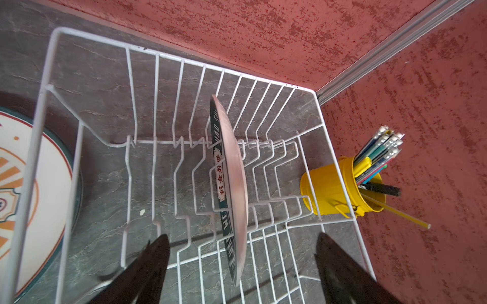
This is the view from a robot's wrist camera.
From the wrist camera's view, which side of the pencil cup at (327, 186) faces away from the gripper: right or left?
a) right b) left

a

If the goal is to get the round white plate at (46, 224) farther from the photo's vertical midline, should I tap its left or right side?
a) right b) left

a

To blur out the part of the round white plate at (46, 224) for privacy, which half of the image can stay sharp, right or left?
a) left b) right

b

